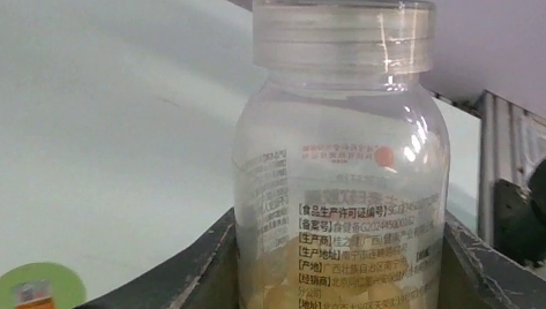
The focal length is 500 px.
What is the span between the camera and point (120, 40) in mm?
627

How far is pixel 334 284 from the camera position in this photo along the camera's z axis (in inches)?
3.94

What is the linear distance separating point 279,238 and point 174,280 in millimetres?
22

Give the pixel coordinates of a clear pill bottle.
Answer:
[343, 167]

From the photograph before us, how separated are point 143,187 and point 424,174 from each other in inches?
16.55

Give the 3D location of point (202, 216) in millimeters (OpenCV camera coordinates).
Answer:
(-65, 59, 487)

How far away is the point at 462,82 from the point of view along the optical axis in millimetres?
788

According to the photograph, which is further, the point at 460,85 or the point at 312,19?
the point at 460,85

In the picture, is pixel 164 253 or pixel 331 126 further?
pixel 164 253

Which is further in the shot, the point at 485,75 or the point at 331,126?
the point at 485,75

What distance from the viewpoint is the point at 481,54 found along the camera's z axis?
2.447 feet

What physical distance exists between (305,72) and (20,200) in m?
0.42

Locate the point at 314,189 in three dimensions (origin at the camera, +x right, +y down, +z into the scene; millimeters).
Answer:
(9, 7, 99)

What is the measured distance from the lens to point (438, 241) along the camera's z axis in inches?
4.30

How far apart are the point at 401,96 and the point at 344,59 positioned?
15mm

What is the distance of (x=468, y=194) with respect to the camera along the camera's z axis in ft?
1.99

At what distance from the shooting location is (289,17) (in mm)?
97

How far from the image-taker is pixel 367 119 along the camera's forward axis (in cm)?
9.7
